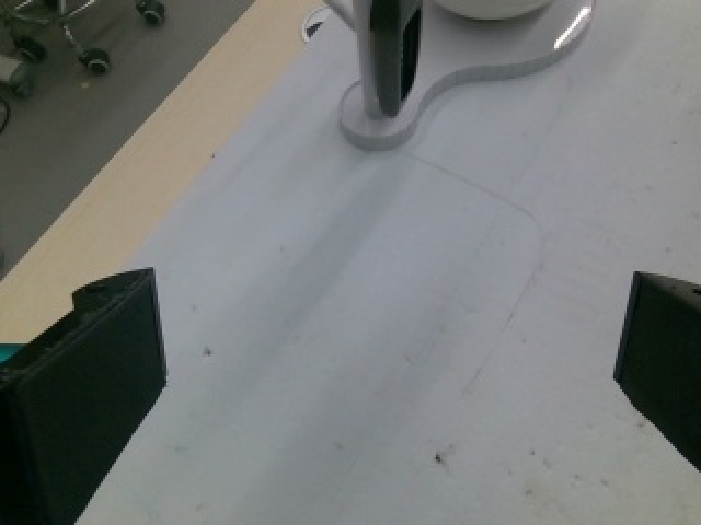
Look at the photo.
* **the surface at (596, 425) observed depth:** 10.4 in
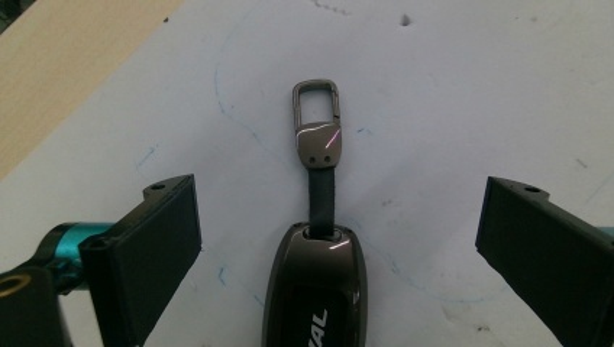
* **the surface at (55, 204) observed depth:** 6.1 in
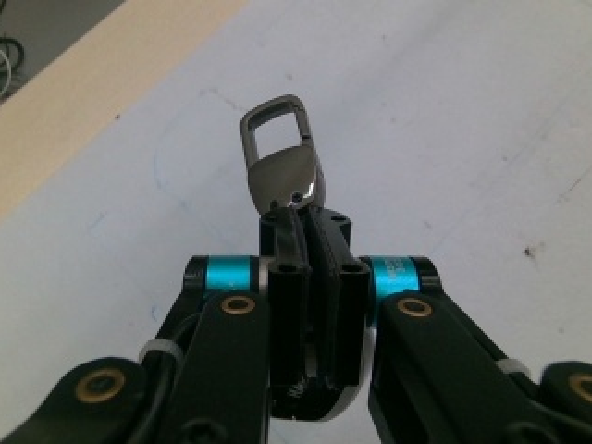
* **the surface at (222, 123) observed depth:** 10.1 in
